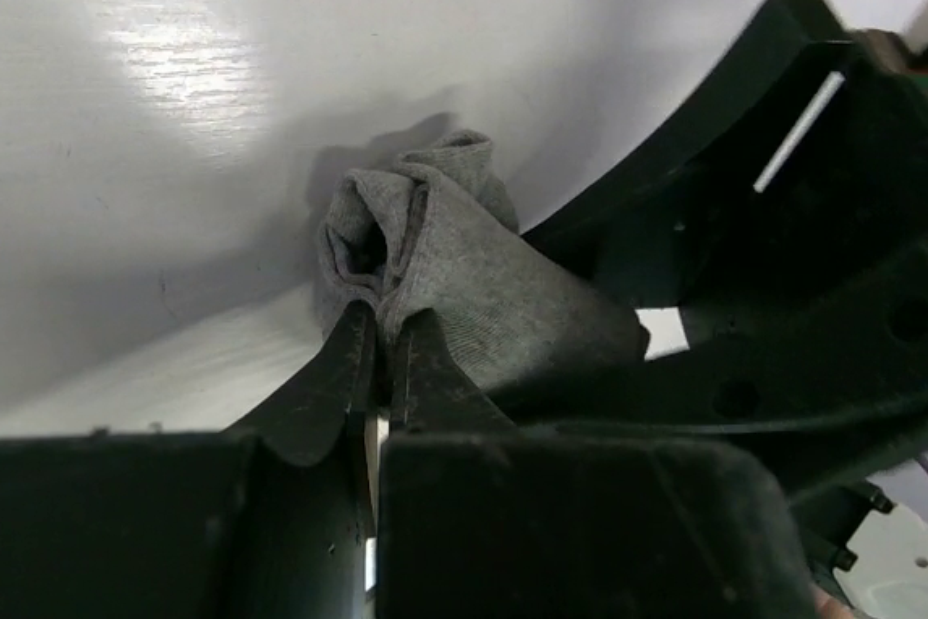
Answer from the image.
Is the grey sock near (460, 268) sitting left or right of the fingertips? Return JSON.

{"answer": "right"}

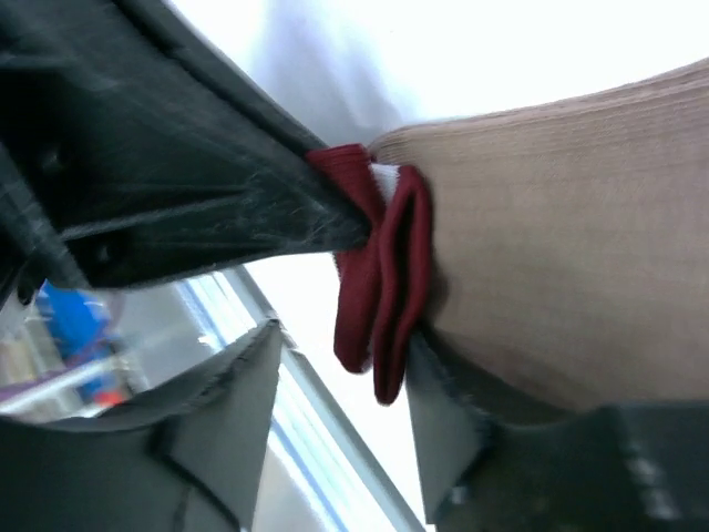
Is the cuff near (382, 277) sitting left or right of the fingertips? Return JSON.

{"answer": "right"}

